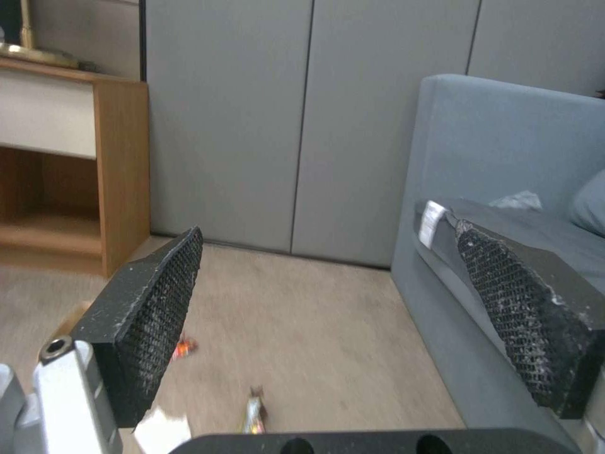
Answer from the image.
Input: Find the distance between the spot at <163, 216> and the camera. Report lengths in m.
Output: 1.089m
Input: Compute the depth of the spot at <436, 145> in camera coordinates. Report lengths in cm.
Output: 92.6cm
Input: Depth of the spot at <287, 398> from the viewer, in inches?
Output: 22.9in
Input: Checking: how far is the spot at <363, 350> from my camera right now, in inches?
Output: 29.5in
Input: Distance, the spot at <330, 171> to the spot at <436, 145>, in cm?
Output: 33.5cm
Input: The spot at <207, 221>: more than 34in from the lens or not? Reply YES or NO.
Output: YES
